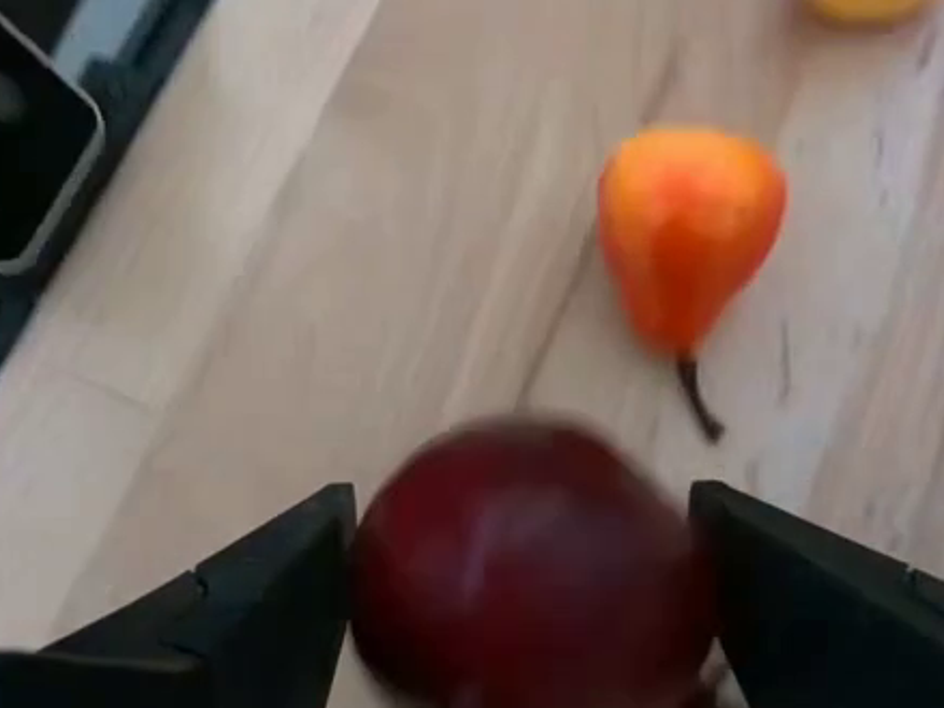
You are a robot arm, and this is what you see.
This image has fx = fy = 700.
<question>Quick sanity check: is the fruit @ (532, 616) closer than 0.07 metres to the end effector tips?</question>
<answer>Yep</answer>
